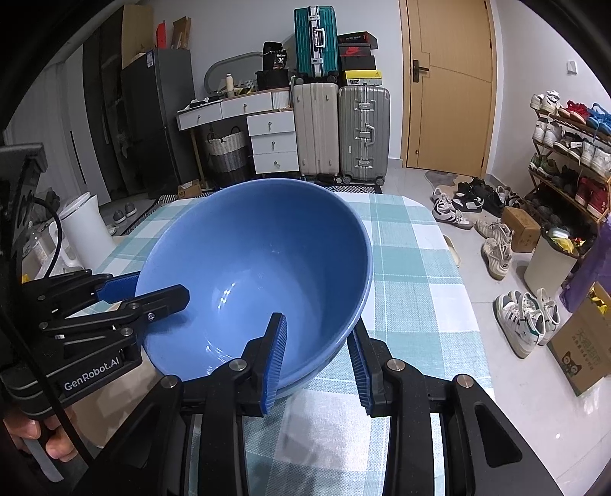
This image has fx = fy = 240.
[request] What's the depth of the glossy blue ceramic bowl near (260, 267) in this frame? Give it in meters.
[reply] Its depth is about 0.21 m.
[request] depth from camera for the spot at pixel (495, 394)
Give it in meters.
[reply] That's 0.47 m.
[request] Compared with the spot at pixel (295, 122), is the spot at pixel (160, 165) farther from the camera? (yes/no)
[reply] Yes
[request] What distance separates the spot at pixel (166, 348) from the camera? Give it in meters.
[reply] It's about 0.12 m away.
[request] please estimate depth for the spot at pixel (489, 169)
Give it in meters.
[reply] That's 1.78 m.
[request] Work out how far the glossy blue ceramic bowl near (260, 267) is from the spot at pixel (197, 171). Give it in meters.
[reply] The distance is about 2.15 m.
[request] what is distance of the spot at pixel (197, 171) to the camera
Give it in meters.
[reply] 1.86 m or so.
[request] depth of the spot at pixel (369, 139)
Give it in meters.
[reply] It's about 1.39 m away.
